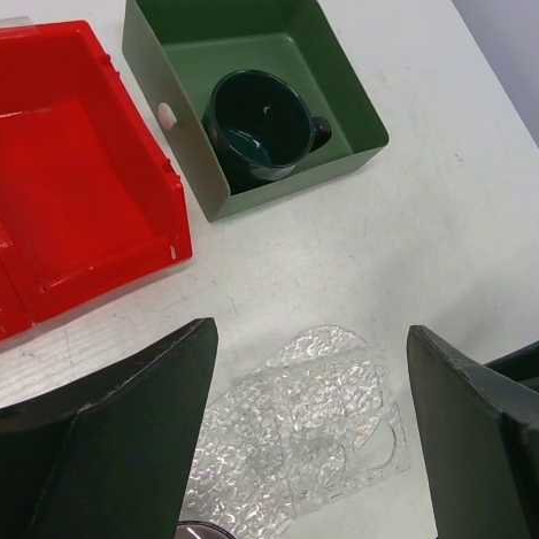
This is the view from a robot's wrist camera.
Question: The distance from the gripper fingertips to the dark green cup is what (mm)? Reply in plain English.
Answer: Straight-line range from the fingertips to the dark green cup: 315 mm.

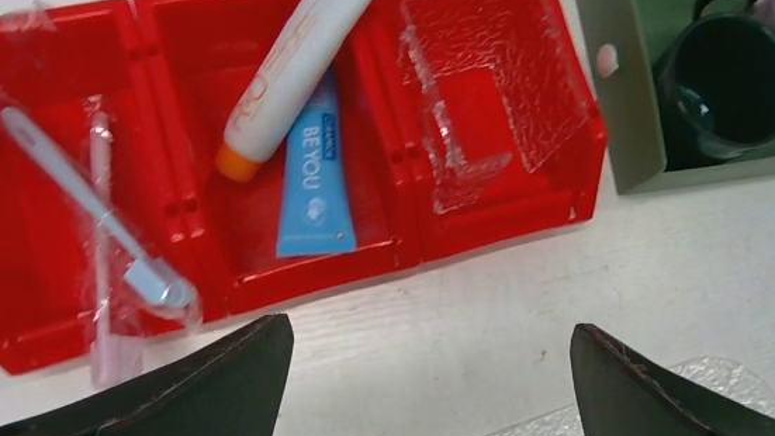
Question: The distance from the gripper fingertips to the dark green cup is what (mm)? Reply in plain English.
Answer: Straight-line range from the fingertips to the dark green cup: 342 mm.

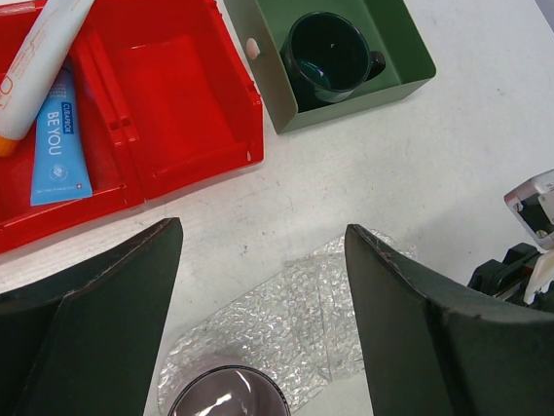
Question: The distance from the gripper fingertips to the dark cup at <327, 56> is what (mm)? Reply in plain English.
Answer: Straight-line range from the fingertips to the dark cup at <327, 56>: 324 mm.

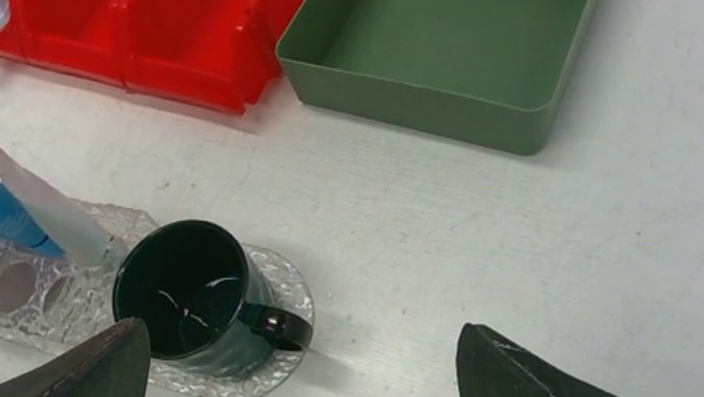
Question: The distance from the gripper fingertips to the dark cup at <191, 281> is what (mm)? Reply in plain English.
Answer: Straight-line range from the fingertips to the dark cup at <191, 281>: 299 mm.

